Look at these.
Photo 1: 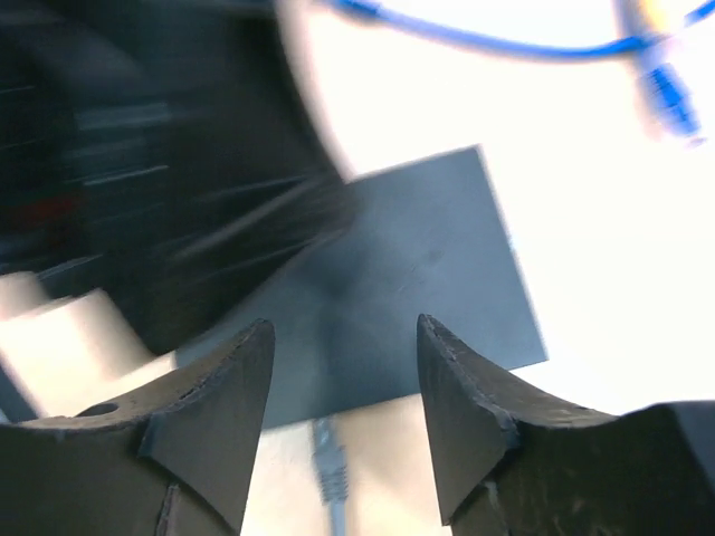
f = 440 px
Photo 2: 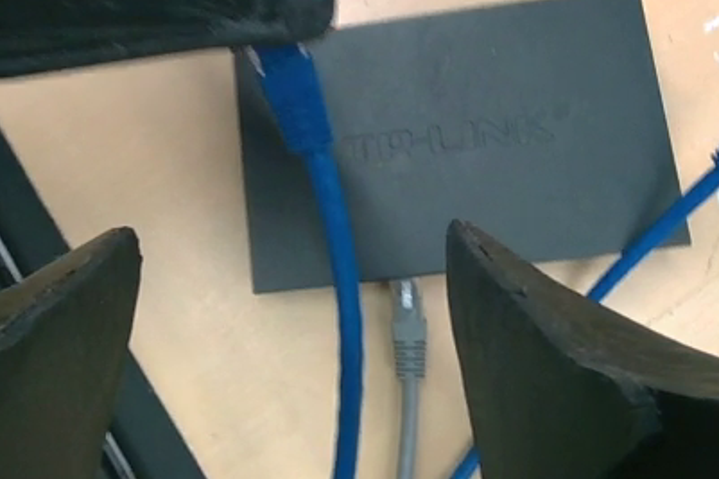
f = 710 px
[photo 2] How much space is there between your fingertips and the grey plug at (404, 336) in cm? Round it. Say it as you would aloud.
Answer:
thirteen centimetres
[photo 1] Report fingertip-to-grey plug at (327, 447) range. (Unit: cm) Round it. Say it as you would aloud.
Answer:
seven centimetres
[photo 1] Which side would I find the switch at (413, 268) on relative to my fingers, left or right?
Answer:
right
